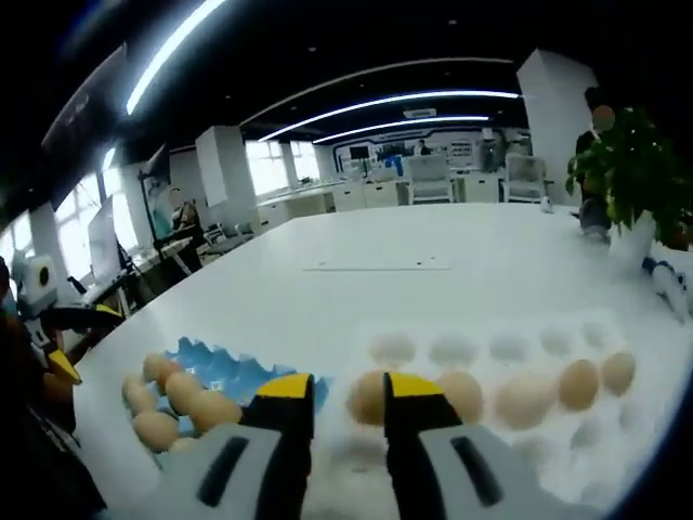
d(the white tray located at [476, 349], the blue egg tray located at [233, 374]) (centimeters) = 23
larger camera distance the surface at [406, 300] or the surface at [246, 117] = surface at [246, 117]
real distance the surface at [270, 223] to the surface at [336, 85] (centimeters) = 279
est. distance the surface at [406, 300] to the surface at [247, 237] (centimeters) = 235
